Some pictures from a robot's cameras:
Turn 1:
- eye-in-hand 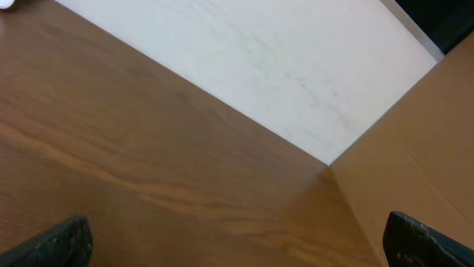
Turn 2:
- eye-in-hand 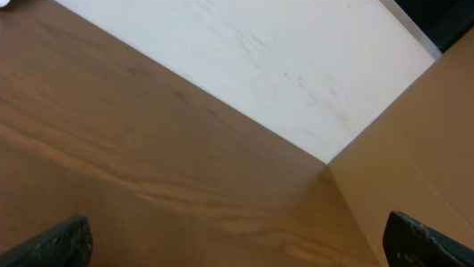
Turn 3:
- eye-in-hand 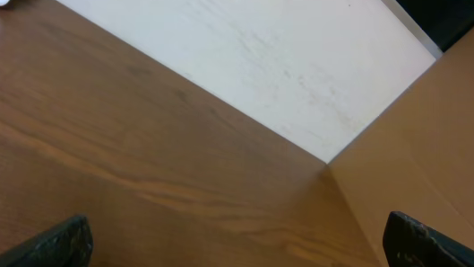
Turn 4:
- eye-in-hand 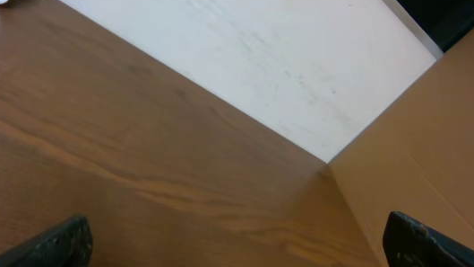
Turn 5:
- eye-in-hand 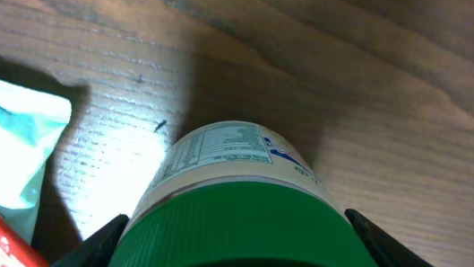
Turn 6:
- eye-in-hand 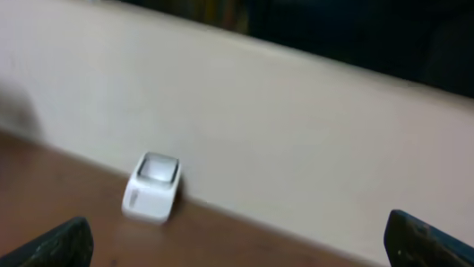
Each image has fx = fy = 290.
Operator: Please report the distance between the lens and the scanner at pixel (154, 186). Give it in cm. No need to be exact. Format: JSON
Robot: {"estimate_cm": 53}
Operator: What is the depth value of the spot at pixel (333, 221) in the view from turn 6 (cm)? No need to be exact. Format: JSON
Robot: {"estimate_cm": 62}
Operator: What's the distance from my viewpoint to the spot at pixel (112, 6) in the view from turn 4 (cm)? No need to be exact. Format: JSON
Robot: {"estimate_cm": 52}
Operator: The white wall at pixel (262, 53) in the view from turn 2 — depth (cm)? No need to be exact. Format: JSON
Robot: {"estimate_cm": 58}
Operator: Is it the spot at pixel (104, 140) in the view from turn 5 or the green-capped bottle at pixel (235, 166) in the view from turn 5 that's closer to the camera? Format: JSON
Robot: {"estimate": "green-capped bottle at pixel (235, 166) in the view from turn 5"}
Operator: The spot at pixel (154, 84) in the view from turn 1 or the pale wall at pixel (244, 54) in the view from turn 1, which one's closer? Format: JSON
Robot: {"estimate": "spot at pixel (154, 84) in the view from turn 1"}
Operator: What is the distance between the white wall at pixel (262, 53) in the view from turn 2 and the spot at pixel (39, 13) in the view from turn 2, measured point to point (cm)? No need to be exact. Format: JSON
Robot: {"estimate_cm": 38}
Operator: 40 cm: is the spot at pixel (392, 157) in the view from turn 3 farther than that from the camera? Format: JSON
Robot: {"estimate": true}
